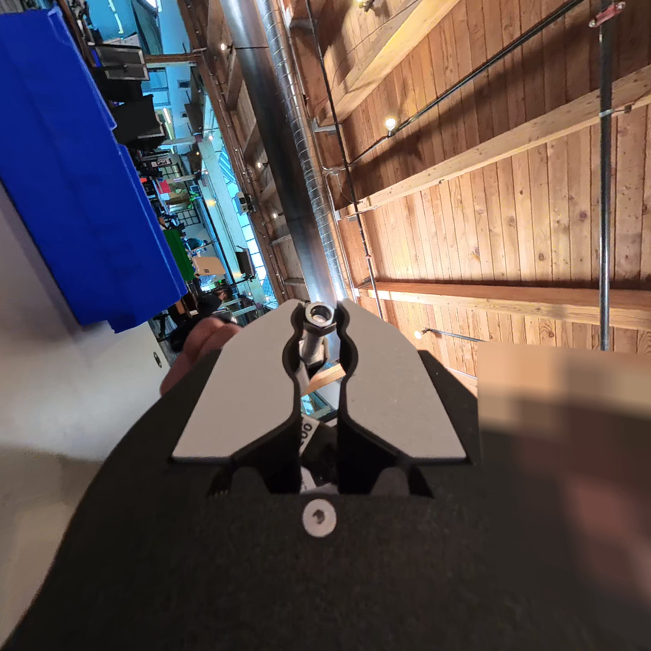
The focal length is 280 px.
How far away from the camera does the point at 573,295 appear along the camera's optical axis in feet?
7.07

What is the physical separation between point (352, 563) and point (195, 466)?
1.46 inches

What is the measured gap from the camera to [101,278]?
11.53 inches

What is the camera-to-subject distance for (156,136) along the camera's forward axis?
349.1 cm

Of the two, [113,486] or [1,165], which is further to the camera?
[1,165]

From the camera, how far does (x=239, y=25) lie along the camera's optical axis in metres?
3.69

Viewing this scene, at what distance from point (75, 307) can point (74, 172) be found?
0.13 metres

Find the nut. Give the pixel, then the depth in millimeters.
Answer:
(319,313), 140 millimeters

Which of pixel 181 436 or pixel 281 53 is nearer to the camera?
pixel 181 436

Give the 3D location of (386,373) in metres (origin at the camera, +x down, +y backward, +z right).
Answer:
(0.014, -0.085, 0.018)

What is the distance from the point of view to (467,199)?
2809 mm

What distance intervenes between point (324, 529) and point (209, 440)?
0.03 meters

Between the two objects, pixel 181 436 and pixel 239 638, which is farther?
pixel 181 436

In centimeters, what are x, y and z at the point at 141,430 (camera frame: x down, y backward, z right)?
(2.6, -6.8, -4.5)

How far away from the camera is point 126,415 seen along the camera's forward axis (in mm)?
318

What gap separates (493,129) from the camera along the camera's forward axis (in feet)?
7.83

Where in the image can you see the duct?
(278, 133)

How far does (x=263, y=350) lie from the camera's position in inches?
3.69

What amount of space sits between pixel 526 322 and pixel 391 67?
9.847ft
